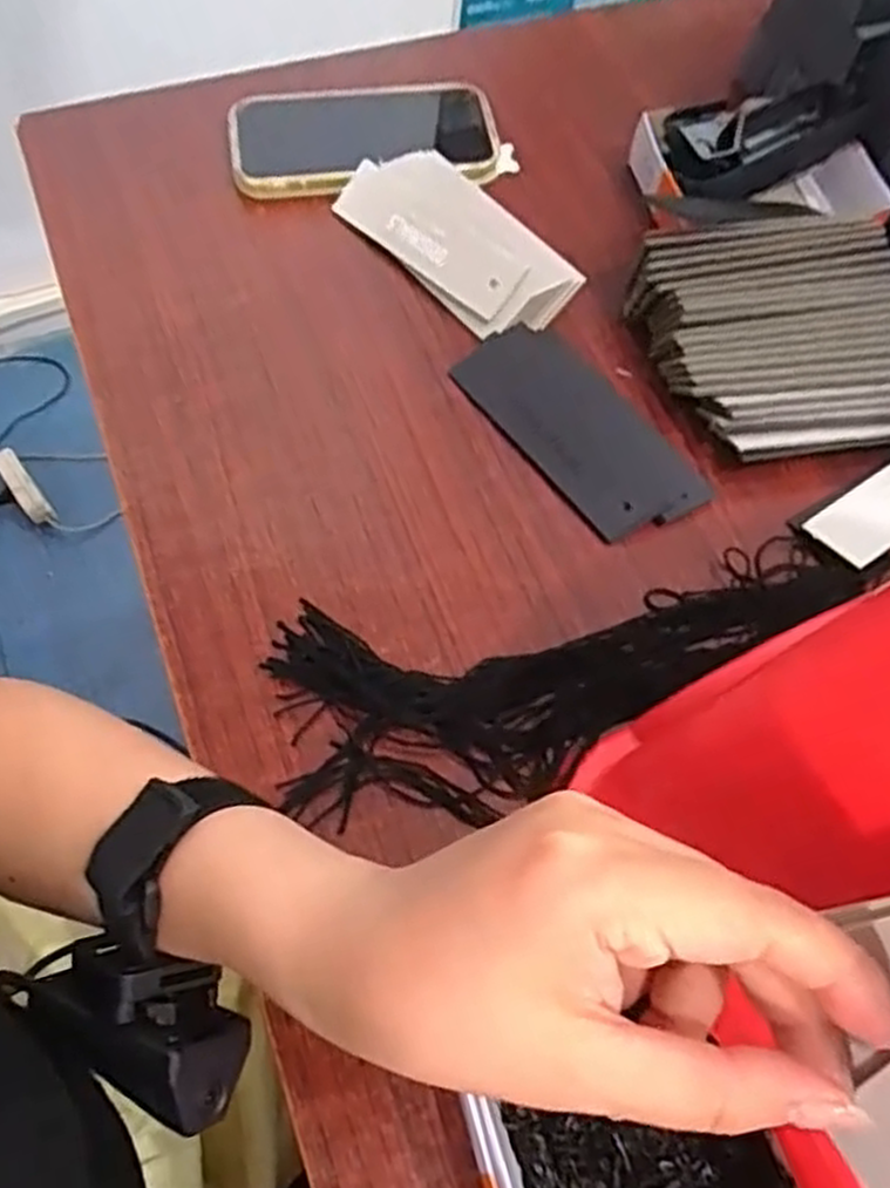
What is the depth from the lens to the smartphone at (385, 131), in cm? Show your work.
Opposite edges: (229, 151), (497, 131)
Physical size across the view ≈ 16.1 cm
Size in the image = √((497 − 229)² + (151 − 131)²) = 269 px
Focal length ≈ 900 px
Distance from the camera = focal length × physical size / size in the image = 900 × 16.1 / 269 = 53.9 cm
